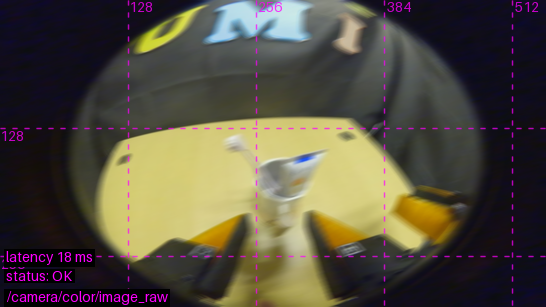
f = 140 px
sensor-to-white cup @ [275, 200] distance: 0.173 meters
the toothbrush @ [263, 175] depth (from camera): 0.181 meters
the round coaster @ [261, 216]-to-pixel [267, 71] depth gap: 0.174 meters
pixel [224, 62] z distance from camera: 0.348 meters
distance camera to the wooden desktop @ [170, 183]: 0.276 meters
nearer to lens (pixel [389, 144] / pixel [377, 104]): pixel [377, 104]
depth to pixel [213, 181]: 0.303 meters
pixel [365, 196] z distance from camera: 0.341 meters
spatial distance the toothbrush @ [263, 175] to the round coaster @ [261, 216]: 0.124 meters
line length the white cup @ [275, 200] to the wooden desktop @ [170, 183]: 0.290 meters
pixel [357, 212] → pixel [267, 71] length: 0.607 meters
